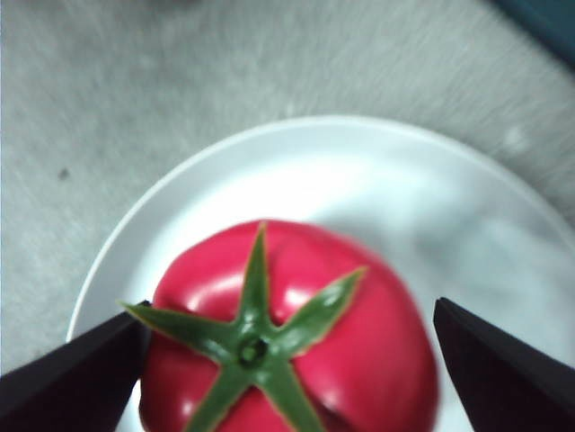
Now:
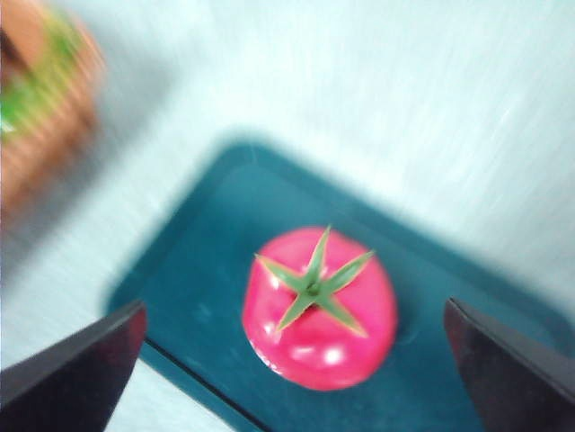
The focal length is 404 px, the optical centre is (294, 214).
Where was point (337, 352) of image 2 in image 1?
out of view
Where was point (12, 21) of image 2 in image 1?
out of view
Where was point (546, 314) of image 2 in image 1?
out of view
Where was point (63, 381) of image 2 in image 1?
on the gripper
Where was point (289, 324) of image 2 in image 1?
out of view
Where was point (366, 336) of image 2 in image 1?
out of view
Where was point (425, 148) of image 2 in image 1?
out of view
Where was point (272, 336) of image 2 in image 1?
out of view
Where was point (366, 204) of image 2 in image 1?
out of view
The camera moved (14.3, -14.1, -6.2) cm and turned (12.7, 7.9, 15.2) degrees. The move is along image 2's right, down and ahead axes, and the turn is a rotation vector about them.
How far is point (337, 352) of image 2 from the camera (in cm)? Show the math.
Same point in image 1: out of view, so can't triangulate
Estimated depth: about 18.3 cm
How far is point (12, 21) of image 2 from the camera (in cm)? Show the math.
Same point in image 1: out of view, so can't triangulate
Estimated depth: about 28.1 cm
